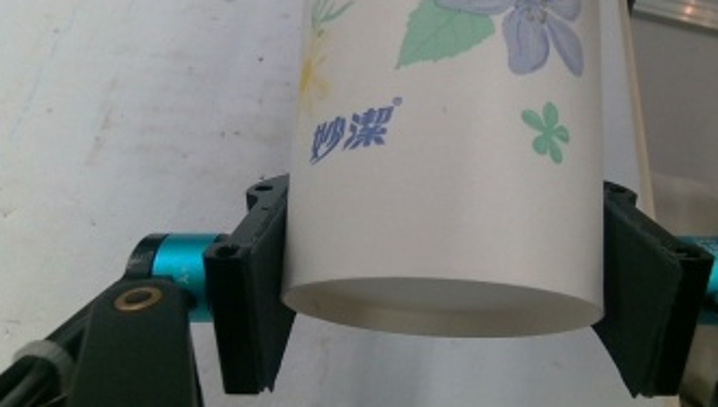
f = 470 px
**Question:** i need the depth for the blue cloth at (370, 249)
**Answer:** This image doesn't seem to have a blue cloth in it.

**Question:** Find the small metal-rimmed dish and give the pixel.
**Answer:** I can't find the small metal-rimmed dish in this picture.

